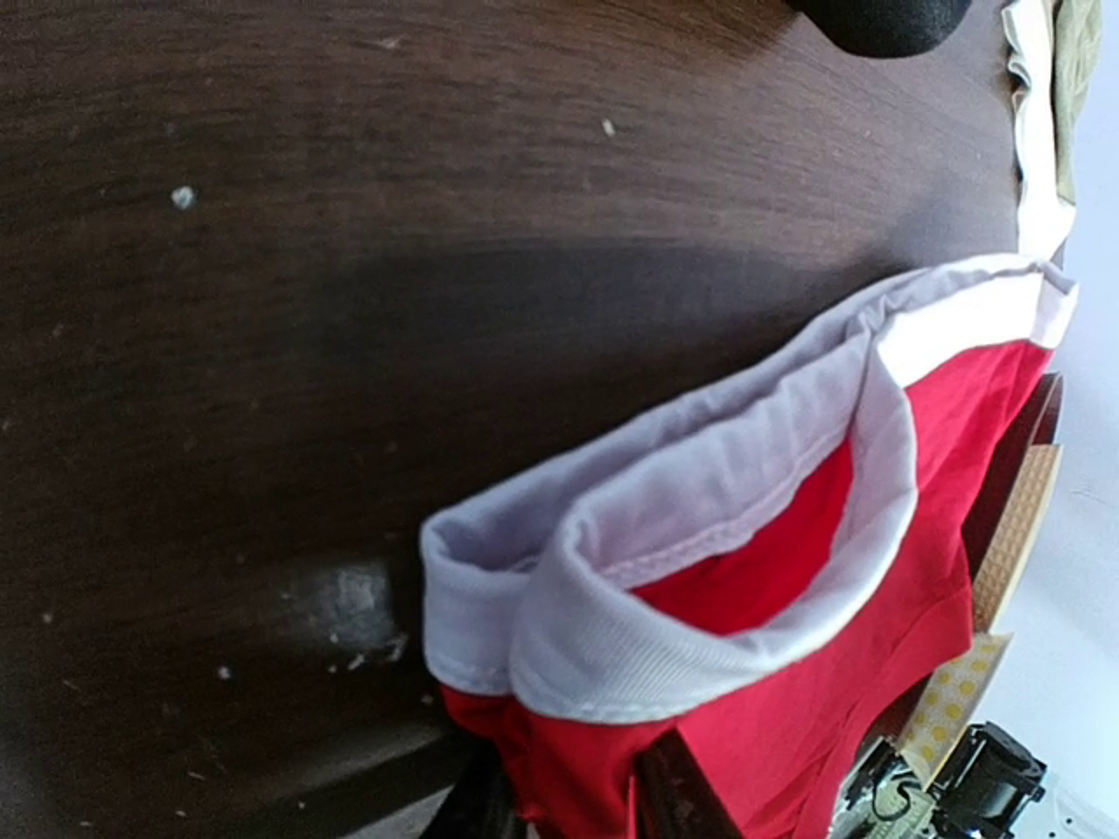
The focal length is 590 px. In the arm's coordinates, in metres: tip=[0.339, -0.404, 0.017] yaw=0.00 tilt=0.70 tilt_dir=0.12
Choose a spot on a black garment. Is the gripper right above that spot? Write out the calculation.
Black garment: pixel (864, 27)
Going straight down, the gripper lands at: (554, 711)
Error right in the picture ≈ 0.044 m
Error up in the picture ≈ 0.116 m
Picture right, in the arm's axes = (cos(yaw), sin(yaw)) = (cos(0.00), sin(0.00)) = (1.000, 0.000)
Picture up, in the arm's axes = (-sin(yaw), cos(yaw)) = (0.000, 1.000)
Move = error right × picture right + error up × picture up = 0.044 × (1.000, 0.000) + 0.116 × (0.000, 1.000) = (0.044, 0.116) m
Goal = tip + move = (0.339, -0.404) + (0.044, 0.116) = (0.383, -0.288) m
Distance to move = √(0.044² + 0.116²) = 0.124 m
Lined up (within 0.02 m)? 0.124 ≥ 0.02, so no
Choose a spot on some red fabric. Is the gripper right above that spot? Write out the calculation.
Red fabric: pixel (775, 743)
Going straight down, the gripper lands at: (554, 711)
Error right in the picture ≈ 0.074 m
Error up in the picture ≈ -0.062 m
Picture right, in the arm's axes = (cos(yaw), sin(yaw)) = (cos(0.00), sin(0.00)) = (1.000, 0.000)
Picture up, in the arm's axes = (-sin(yaw), cos(yaw)) = (0.000, 1.000)
Move = error right × picture right + error up × picture up = 0.074 × (1.000, 0.000) + (-0.062) × (0.000, 1.000) = (0.074, -0.062) m
Goal = tip + move = (0.339, -0.404) + (0.074, -0.062) = (0.413, -0.466) m
Distance to move = √(0.074² + (-0.062)²) = 0.097 m
Lined up (within 0.02 m)? 0.097 ≥ 0.02, so no
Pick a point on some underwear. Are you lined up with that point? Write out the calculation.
Underwear: pixel (736, 572)
Going straight down, the gripper lands at: (554, 711)
Error right in the picture ≈ 0.030 m
Error up in the picture ≈ 0.025 m
Picture right, in the arm's axes = (cos(yaw), sin(yaw)) = (cos(0.00), sin(0.00)) = (1.000, 0.000)
Picture up, in the arm's axes = (-sin(yaw), cos(yaw)) = (0.000, 1.000)
Move = error right × picture right + error up × picture up = 0.030 × (1.000, 0.000) + 0.025 × (0.000, 1.000) = (0.030, 0.025) m
Goal = tip + move = (0.339, -0.404) + (0.030, 0.025) = (0.369, -0.379) m
Distance to move = √(0.030² + 0.025²) = 0.039 m
Lined up (within 0.02 m)? 0.039 ≥ 0.02, so no
